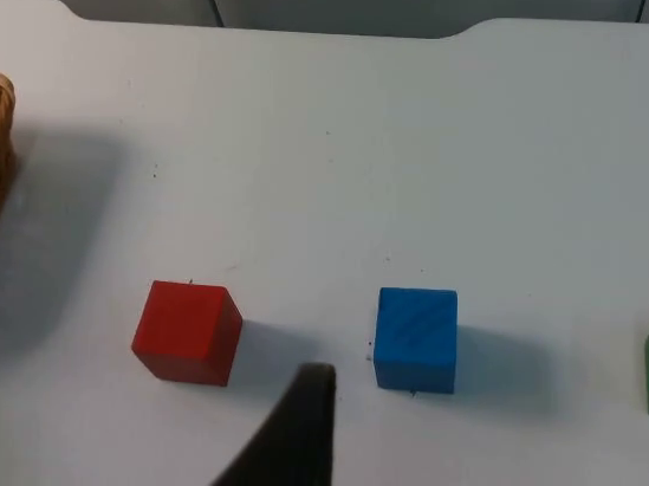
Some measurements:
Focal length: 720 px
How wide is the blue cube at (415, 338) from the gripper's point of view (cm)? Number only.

4.7

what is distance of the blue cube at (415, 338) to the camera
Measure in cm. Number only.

43.3

